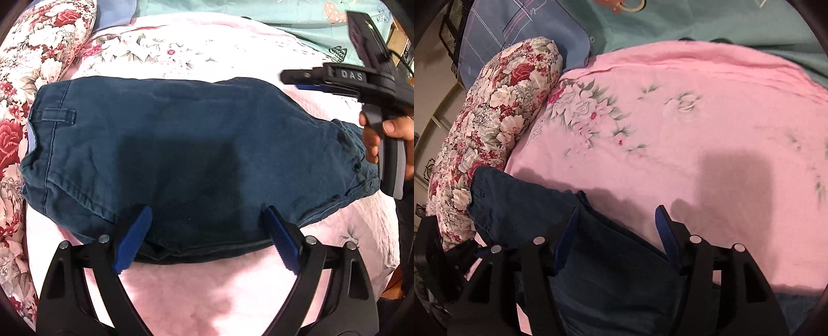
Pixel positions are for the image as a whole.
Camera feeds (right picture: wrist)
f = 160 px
Input: Which of these two is further from the camera: the faint printed flower motif at (579, 109), the dark pants at (610, 271)?
Output: the faint printed flower motif
Input: How far is the red-and-white floral bolster pillow at (491, 124) from me, looking through this camera? No need to be exact.
Output: about 0.27 m
Input: How much is the distance from the dark pants at (610, 271) to the faint printed flower motif at (579, 109)? No need to be exact.
Output: about 0.27 m
Input: depth from camera for the spot at (534, 69)
No need to be exact.
Output: about 0.31 m
